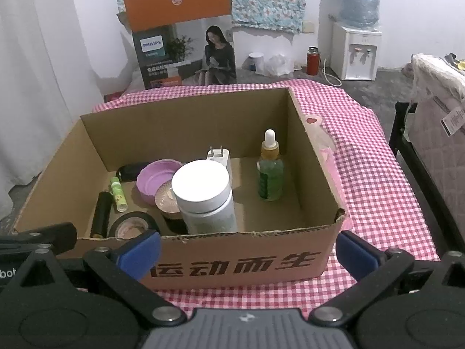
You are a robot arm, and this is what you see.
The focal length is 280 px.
Which way should the black tape roll at pixel column 130, row 225 be pushed to move it toward the middle of the photo, left or right?
=> right
Suppose the dropper bottle at pixel column 271, row 167 got nudged directly away from the black tape roll at pixel column 130, row 225. Would it move to the right or left in the image?
=> right
If a waterline drawn on the image rose steadily from its bottom edge, which of the black tape roll at pixel column 130, row 225 or the dropper bottle at pixel column 271, row 167 would it reach first?
=> the black tape roll
